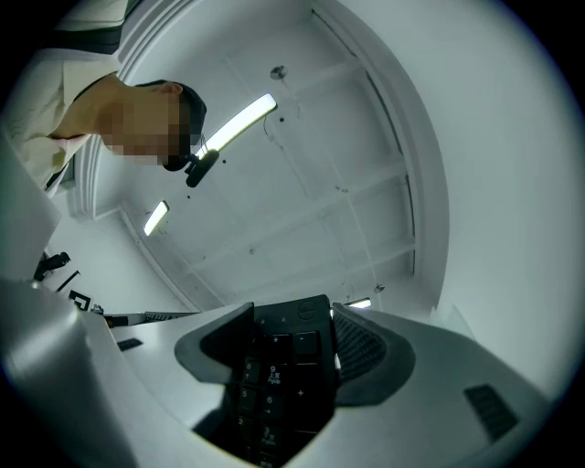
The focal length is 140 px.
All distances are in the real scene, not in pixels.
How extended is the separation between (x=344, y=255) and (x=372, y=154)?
5.715 ft

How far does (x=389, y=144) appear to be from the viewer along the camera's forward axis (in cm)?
148.6

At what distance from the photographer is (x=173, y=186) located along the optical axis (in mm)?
2102

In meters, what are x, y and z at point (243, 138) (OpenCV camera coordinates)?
(-0.683, -1.436, 1.692)

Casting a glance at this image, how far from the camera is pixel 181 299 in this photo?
9.277 ft

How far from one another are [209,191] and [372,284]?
3739 mm

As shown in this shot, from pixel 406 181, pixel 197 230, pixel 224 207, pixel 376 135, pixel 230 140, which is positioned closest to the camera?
pixel 230 140

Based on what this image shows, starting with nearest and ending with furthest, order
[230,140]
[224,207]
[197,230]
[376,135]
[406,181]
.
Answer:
[230,140] < [376,135] < [406,181] < [224,207] < [197,230]

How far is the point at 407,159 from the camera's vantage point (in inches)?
54.54

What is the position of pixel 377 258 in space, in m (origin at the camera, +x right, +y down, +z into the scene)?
(1.592, 0.383, 2.255)

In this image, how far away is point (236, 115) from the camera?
1085 millimetres

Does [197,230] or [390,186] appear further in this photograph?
[197,230]

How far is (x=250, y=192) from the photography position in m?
2.099

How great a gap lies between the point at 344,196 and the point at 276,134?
1275 millimetres

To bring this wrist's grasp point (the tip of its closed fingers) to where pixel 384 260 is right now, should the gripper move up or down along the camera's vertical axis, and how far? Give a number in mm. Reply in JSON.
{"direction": "down", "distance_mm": 386}

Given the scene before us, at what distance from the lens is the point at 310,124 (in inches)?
60.07

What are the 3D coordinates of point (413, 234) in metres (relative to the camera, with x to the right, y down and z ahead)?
(2.263, -0.052, 2.040)

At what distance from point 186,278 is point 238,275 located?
1.672 meters

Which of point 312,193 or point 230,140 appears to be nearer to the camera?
point 230,140

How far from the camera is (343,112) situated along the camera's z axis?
1.389 meters

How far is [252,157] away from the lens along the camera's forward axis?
72.01 inches

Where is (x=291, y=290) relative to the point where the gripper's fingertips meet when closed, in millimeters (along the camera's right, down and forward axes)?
(17, 1077, 2720)

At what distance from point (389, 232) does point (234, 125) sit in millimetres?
2794

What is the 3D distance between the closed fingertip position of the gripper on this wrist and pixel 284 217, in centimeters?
208.9

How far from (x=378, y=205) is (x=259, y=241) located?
7.156 feet

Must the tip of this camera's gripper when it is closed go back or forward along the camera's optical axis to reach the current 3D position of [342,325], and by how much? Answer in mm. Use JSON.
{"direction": "back", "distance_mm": 33}
